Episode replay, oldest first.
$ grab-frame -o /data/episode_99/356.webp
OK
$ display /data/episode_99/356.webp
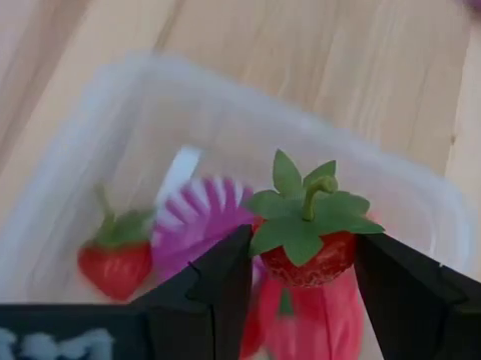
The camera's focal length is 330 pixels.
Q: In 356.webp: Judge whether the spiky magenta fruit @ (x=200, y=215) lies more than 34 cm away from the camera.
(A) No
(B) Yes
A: (A) No
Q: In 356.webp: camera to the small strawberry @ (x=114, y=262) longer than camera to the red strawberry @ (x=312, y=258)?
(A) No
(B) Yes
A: (B) Yes
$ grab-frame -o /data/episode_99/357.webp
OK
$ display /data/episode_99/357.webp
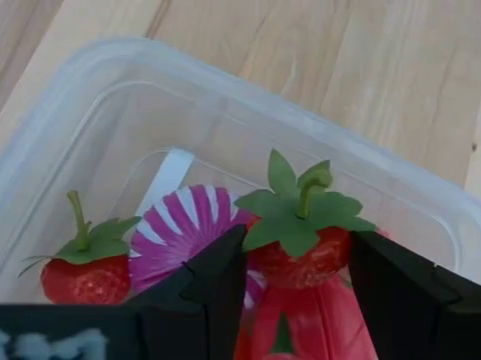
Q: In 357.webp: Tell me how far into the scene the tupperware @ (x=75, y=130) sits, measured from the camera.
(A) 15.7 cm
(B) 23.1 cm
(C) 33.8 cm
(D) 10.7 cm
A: (A) 15.7 cm
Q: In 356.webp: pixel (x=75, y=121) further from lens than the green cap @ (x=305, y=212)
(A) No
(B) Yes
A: (B) Yes
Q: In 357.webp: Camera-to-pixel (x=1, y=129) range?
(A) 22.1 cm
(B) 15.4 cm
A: (B) 15.4 cm
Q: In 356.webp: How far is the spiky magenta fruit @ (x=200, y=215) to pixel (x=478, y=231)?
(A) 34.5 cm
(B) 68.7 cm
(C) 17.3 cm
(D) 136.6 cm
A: (C) 17.3 cm
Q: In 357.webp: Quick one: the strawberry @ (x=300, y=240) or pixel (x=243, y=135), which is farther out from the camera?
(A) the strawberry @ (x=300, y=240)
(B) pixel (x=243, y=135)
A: (B) pixel (x=243, y=135)
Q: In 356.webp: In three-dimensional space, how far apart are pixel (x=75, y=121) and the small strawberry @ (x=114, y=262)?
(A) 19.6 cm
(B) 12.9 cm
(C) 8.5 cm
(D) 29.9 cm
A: (C) 8.5 cm
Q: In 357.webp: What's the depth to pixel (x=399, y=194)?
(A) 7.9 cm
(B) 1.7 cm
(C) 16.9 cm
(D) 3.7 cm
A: (C) 16.9 cm
